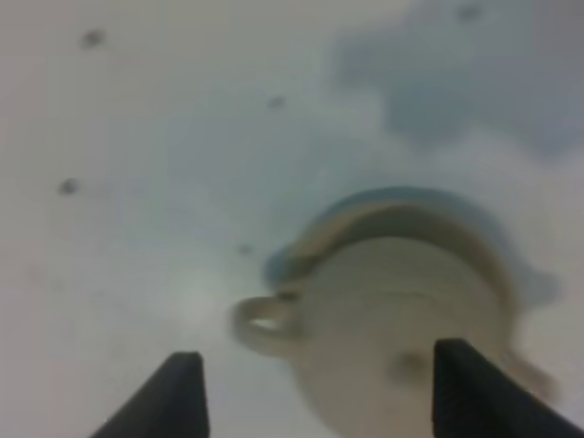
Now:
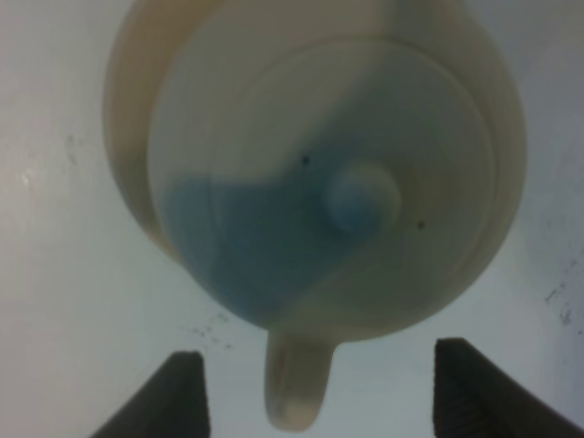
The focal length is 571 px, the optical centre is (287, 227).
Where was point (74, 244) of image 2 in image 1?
[264, 433]
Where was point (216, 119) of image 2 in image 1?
[337, 368]
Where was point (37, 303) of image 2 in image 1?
out of view
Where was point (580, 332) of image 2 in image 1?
out of view
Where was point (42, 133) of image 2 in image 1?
[244, 372]
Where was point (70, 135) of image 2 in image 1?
[259, 372]
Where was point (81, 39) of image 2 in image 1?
[263, 322]
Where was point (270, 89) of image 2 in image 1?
[366, 351]
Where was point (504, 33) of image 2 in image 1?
[515, 294]
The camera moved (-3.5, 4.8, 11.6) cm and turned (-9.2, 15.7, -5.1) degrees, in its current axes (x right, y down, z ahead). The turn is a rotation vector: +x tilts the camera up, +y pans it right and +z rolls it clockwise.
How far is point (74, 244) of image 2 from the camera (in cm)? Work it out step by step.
In image 1: (264, 433)
Lens distortion: small
Without the rotation = (264, 433) rotated by (9.2, -15.7, 5.1) degrees = (91, 332)
Shift in y = 332 − 244 = 88 px
Pixels from centre = 332 − 227 = 105 px
Depth = (focal length × move down − pixels from centre × move ahead) / shift = (571 × 4.8 − 105 × 11.6) / 88 = (2740.8 − 1218) / 88 = 1522.8 / 88 = 17.3 cm
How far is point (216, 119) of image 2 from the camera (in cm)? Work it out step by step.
In image 1: (337, 368)
Lens distortion: small
Without the rotation = (337, 368) rotated by (9.2, -15.7, 5.1) degrees = (171, 272)
Shift in y = 272 − 119 = 153 px
Pixels from centre = 272 − 227 = 45 px
Depth = (focal length × move down − pixels from centre × move ahead) / shift = (571 × 4.8 − 45 × 11.6) / 153 = (2740.8 − 522) / 153 = 2218.8 / 153 = 14.5 cm
